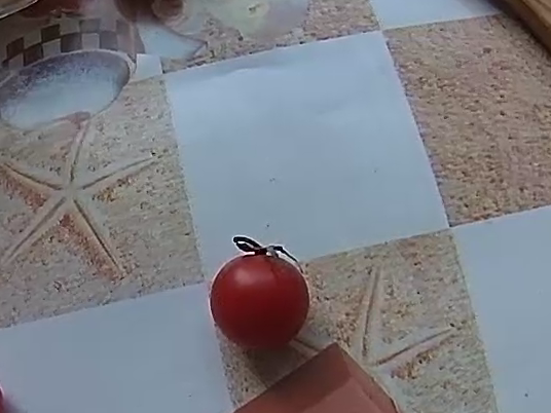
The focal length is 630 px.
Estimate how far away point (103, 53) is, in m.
0.180
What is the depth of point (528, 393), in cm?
14.9
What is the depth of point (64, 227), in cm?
16.9
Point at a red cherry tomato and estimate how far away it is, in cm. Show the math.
Pixel: (258, 294)
Edges: (246, 346), (274, 247)
Span in the image = √((274 − 246)² + (346 − 247)²) = 103 px
Real span ≈ 2.4 cm
Distance from the camera = focal length × real span / span in the image = 630 × 2.4 / 103 = 14.7 cm
